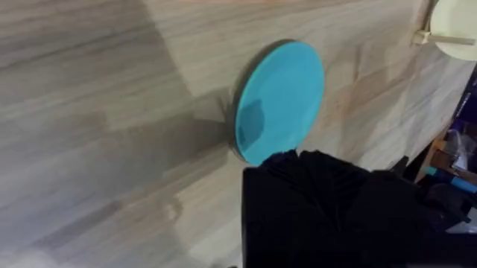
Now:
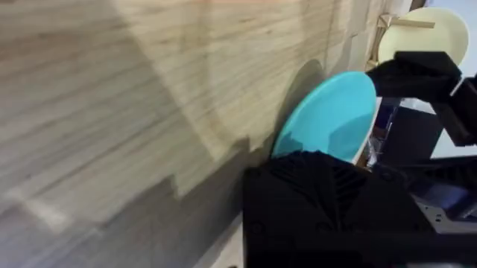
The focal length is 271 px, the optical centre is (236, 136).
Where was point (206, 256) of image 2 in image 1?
[176, 163]
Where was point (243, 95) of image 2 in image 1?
[202, 34]
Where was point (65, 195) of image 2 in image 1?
[47, 68]
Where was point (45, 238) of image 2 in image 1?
[36, 90]
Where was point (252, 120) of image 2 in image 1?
[217, 58]
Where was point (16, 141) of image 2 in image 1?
[15, 26]
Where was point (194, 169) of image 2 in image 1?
[153, 83]
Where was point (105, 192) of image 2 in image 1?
[75, 75]
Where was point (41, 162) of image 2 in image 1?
[30, 42]
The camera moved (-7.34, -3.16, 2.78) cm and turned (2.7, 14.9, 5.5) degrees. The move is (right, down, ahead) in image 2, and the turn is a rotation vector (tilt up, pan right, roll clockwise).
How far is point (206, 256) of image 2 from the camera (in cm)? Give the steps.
Same point in image 1: (176, 163)
Lens distortion: small
Without the rotation = (176, 163) rotated by (-2.7, -14.9, -5.5) degrees = (99, 189)
Parallax in x = 99 − 206 = -107 px
Pixels from centre = 99 − 236 = -137 px
Depth = (focal length × move right − pixels from centre × move ahead) ÷ parallax = (271 × (-7.34) − (-137) × 2.78) ÷ (-107) = (-1989.14 − (-380.86)) ÷ (-107) = -1608.28 ÷ (-107) = 15.0 cm
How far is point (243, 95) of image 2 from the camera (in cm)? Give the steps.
Same point in image 1: (202, 34)
Lens distortion: small
Without the rotation = (202, 34) rotated by (-2.7, -14.9, -5.5) degrees = (118, 49)
Parallax in x = 118 − 243 = -125 px
Pixels from centre = 118 − 236 = -118 px
Depth = (focal length × move right − pixels from centre × move ahead) ÷ parallax = (271 × (-7.34) − (-118) × 2.78) ÷ (-125) = (-1989.14 − (-328.04)) ÷ (-125) = -1661.1 ÷ (-125) = 13.3 cm
